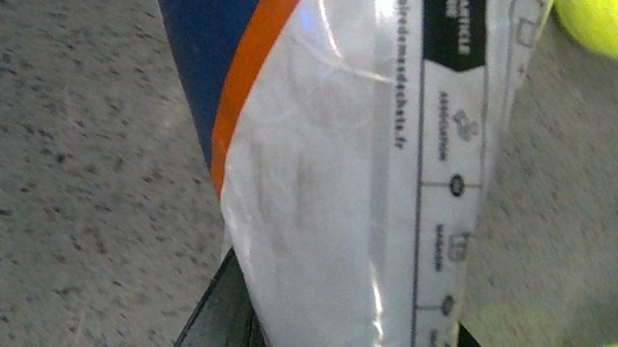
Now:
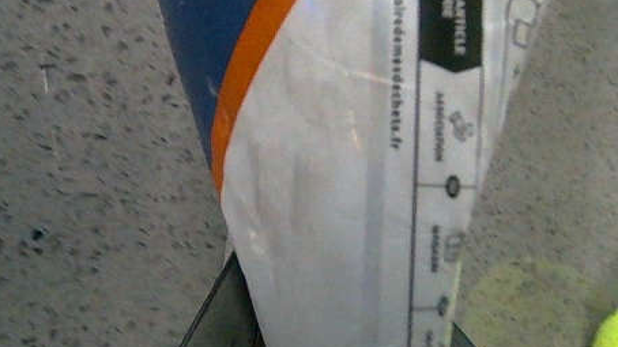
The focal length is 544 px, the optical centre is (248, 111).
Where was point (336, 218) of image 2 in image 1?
moved
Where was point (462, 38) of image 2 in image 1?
moved
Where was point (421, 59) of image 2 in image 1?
moved
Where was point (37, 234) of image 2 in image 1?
out of view
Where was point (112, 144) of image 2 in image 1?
out of view
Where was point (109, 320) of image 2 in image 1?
out of view
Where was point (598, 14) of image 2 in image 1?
out of view
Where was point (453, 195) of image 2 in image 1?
on the gripper
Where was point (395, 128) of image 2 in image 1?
moved
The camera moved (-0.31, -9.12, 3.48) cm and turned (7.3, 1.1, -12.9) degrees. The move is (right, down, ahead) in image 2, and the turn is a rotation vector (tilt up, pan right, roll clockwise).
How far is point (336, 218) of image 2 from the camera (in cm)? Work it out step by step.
Match in image 1: it moved, so can't triangulate
Depth by eye ≈ 6.3 cm
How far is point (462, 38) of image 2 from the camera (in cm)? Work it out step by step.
Match in image 1: it moved, so can't triangulate
Depth by eye ≈ 6.3 cm
